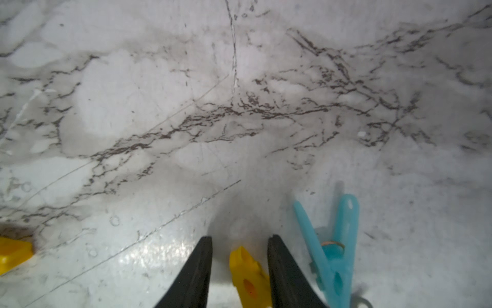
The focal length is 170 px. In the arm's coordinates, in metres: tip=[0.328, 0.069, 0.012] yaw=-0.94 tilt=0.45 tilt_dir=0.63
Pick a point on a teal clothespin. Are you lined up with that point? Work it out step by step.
Teal clothespin: pixel (338, 240)
Where the gripper would land: (240, 247)
Error right in the image ≈ 0.053 m
Error up in the image ≈ 0.005 m
Image right, in the arm's axes = (cos(yaw), sin(yaw)) = (cos(-0.94), sin(-0.94)) = (0.590, -0.808)
Image up, in the arm's axes = (-sin(yaw), cos(yaw)) = (0.808, 0.590)
Move = error right × image right + error up × image up = 0.053 × (0.590, -0.808) + 0.005 × (0.808, 0.590) = (0.035, -0.040) m
Goal = tip + move = (0.328, 0.069) + (0.035, -0.040) = (0.363, 0.029) m
Length of the move = √(0.035² + (-0.040)²) = 0.053 m
Lined up (within 0.02 m)? 0.053 ≥ 0.02, so no
